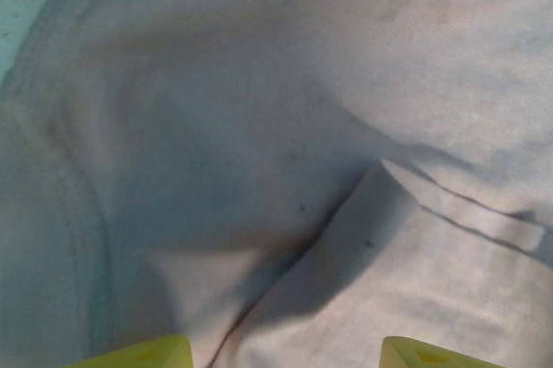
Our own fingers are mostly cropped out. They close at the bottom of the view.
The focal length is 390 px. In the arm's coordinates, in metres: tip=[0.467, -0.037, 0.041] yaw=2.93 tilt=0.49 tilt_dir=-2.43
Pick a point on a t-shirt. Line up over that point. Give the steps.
T-shirt: at (290, 173)
Where the gripper would land: (260, 320)
Offset right in the picture ~ 0.010 m
Offset up in the picture ~ 0.043 m
Picture right, in the arm's axes = (cos(yaw), sin(yaw)) = (cos(2.93), sin(2.93)) = (-0.978, 0.210)
Picture up, in the arm's axes = (-sin(yaw), cos(yaw)) = (-0.210, -0.978)
Move = offset right * picture right + offset up * picture up = 0.010 * (-0.978, 0.210) + 0.043 * (-0.210, -0.978) = (-0.019, -0.040) m
Target = tip + move = (0.467, -0.037) + (-0.019, -0.040) = (0.448, -0.077) m
Distance to move = sqrt((-0.019)**2 + (-0.040)**2) = 0.044 m
Already lined up (within 0.02 m)? 0.044 >= 0.02, so no
